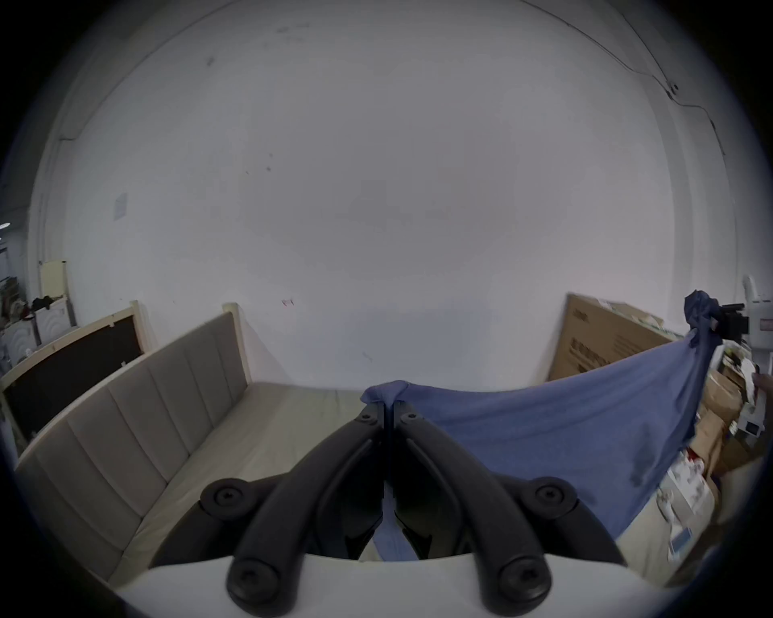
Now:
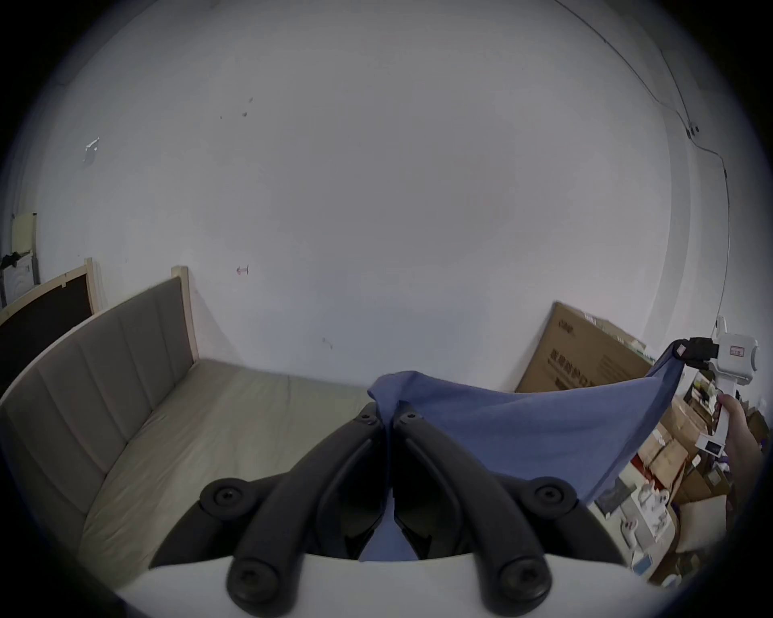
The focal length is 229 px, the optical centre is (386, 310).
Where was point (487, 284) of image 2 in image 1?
[500, 288]
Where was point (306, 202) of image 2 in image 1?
[335, 240]
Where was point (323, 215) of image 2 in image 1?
[350, 249]
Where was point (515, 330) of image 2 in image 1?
[534, 326]
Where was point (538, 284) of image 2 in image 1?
[547, 280]
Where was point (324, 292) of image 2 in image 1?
[359, 313]
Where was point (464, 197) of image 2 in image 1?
[466, 216]
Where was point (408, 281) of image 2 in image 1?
[430, 295]
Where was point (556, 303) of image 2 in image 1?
[569, 295]
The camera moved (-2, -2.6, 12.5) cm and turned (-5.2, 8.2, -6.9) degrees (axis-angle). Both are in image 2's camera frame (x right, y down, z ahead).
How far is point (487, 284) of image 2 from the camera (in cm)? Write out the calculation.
Match in image 1: (500, 288)
Lens distortion: too large to triangulate
Depth by eye: about 78.4 cm
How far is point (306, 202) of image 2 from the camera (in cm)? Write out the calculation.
Match in image 1: (335, 240)
Lens distortion: too large to triangulate
Depth by eye: about 63.0 cm
